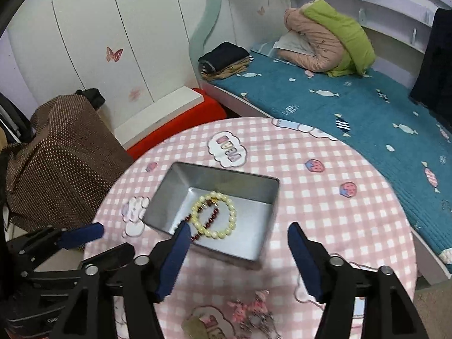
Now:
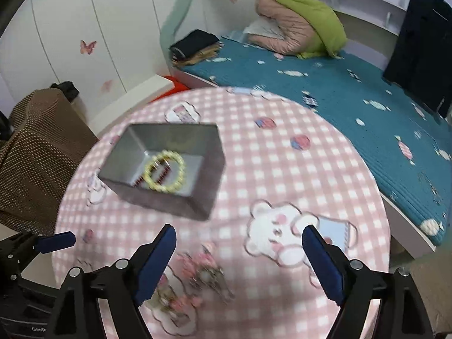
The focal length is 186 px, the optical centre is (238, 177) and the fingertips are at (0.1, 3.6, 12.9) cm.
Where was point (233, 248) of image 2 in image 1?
[283, 296]
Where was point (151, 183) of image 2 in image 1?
[199, 227]
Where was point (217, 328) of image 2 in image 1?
out of view
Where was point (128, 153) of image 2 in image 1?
[172, 191]
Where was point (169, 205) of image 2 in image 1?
[222, 254]
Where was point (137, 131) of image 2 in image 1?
[182, 169]
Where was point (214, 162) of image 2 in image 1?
[273, 217]
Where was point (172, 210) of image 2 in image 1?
[224, 258]
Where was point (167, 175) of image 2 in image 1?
[215, 218]
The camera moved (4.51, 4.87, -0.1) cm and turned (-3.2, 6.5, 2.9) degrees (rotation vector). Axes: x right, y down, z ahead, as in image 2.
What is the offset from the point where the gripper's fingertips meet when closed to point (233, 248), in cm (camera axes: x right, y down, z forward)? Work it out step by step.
Match in image 1: (283, 296)
Lens distortion: too large to triangulate
Estimated depth: about 19.5 cm
Right of the camera: about -0.6 cm
Down from the camera: about 7.9 cm
Offset = (right, down, depth) - fingertips = (-0.6, 7.9, 19.5) - (0.1, 3.6, 12.9) = (-0.7, 4.3, 6.6) cm
Between the fingers? no
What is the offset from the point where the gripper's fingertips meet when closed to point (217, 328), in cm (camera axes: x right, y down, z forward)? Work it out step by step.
Match in image 1: out of view, so can't triangulate
Estimated depth: about 14.8 cm
Right of the camera: about -2.3 cm
Down from the camera: about 16.0 cm
Offset = (right, down, depth) - fingertips = (-2.3, 16.0, 14.8) - (0.1, 3.6, 12.9) = (-2.4, 12.4, 1.9) cm
Between the fingers? no
